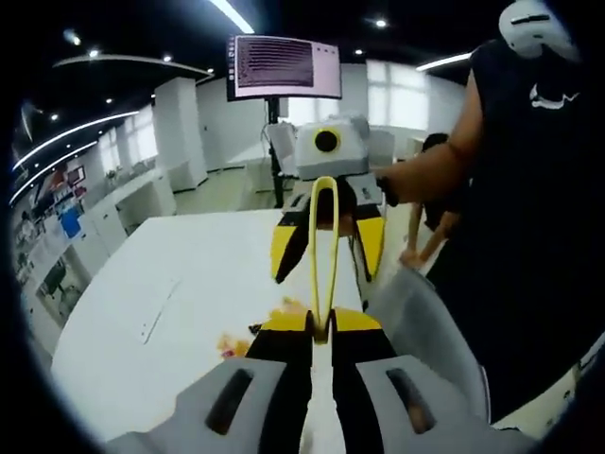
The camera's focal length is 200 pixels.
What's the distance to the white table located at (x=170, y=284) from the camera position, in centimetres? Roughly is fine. 52
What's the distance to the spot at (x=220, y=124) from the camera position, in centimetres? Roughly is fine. 409
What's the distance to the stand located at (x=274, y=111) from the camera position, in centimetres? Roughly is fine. 87
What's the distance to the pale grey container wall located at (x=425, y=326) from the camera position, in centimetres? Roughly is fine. 28
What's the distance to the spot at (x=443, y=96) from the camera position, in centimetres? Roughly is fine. 359
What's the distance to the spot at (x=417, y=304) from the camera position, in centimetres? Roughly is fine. 31
